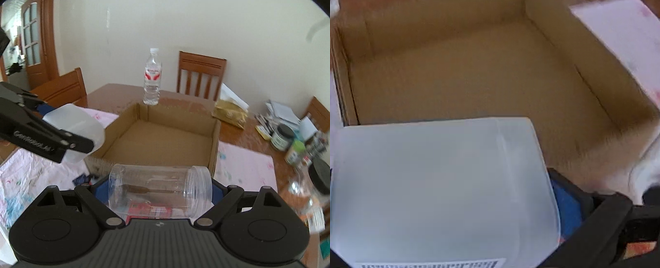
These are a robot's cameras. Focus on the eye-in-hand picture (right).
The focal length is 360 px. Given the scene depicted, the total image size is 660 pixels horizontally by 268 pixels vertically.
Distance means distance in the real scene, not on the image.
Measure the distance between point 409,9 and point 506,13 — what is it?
13.1cm

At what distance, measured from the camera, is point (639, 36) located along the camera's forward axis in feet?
1.54

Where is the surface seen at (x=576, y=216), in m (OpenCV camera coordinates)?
(0.028, 0.028, 0.118)

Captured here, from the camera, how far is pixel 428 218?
0.385 ft

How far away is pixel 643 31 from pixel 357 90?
1.289 feet

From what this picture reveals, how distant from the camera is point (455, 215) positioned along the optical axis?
0.390 ft

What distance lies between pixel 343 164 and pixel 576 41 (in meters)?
0.31

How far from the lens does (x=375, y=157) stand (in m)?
0.13

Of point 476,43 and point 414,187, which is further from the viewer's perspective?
point 476,43

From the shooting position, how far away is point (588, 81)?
0.38 metres

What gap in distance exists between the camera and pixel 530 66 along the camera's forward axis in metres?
0.40

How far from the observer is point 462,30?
0.43m

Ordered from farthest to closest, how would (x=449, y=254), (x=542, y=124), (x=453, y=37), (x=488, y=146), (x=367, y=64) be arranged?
(x=453, y=37) > (x=367, y=64) > (x=542, y=124) > (x=488, y=146) > (x=449, y=254)

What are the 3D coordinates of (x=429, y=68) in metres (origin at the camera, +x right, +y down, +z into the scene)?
(-0.074, -0.074, 0.398)

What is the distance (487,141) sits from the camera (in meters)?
0.14

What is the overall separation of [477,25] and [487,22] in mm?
14

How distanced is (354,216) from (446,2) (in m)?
0.33

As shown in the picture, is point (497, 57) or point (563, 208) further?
point (497, 57)

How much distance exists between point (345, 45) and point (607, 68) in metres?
0.28

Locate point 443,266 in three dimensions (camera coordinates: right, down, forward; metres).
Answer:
(-0.016, 0.044, 0.112)

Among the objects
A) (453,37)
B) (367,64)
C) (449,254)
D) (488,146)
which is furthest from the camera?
(453,37)

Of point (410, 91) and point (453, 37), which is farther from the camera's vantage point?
point (453, 37)

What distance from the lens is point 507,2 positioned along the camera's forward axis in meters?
0.43
